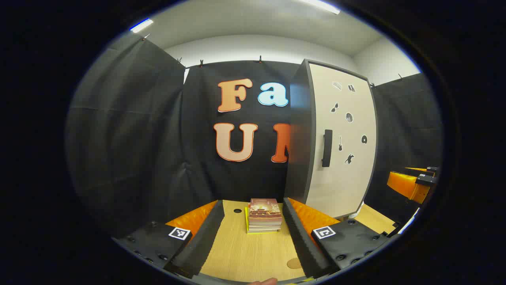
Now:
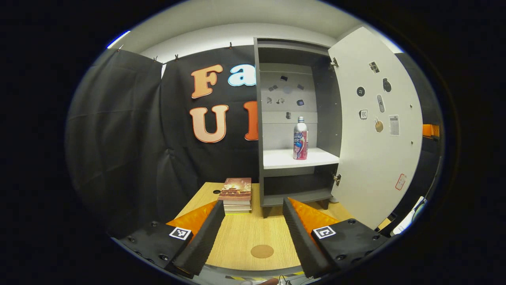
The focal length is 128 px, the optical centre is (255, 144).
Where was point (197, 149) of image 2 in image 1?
[216, 166]
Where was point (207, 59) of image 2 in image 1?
[236, 70]
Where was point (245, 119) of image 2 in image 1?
[273, 141]
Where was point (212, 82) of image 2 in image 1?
[241, 97]
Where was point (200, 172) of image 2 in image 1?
[217, 190]
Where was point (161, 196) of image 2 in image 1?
[173, 212]
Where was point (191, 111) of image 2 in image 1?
[216, 126]
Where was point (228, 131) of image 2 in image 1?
[255, 151]
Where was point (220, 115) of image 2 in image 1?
[248, 134]
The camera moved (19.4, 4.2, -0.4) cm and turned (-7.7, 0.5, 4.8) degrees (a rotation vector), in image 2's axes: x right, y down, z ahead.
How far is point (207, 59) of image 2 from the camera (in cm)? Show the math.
Same point in image 1: (236, 70)
Lens distortion: too large to triangulate
Depth by eye ≈ 87.1 cm
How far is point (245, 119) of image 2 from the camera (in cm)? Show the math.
Same point in image 1: (273, 141)
Lens distortion: small
Without the rotation = (273, 141) rotated by (7.7, -0.5, -4.8) degrees = (271, 122)
Disparity in x = 271 - 245 = 26 px
Pixels from centre = 271 - 255 = 16 px
Depth = (focal length · move right - pixels from centre · move ahead) / disparity = (128 · 19.4 - 16 · (-0.4)) / 26 = (2483.2 - (-6.4)) / 26 = 2489.6 / 26 = 95.8 cm
